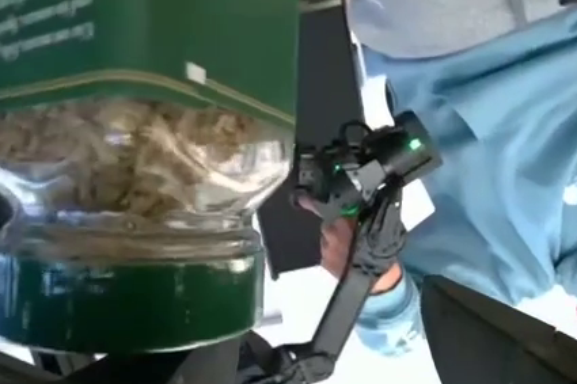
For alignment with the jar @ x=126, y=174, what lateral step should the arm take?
left: 3.6 cm
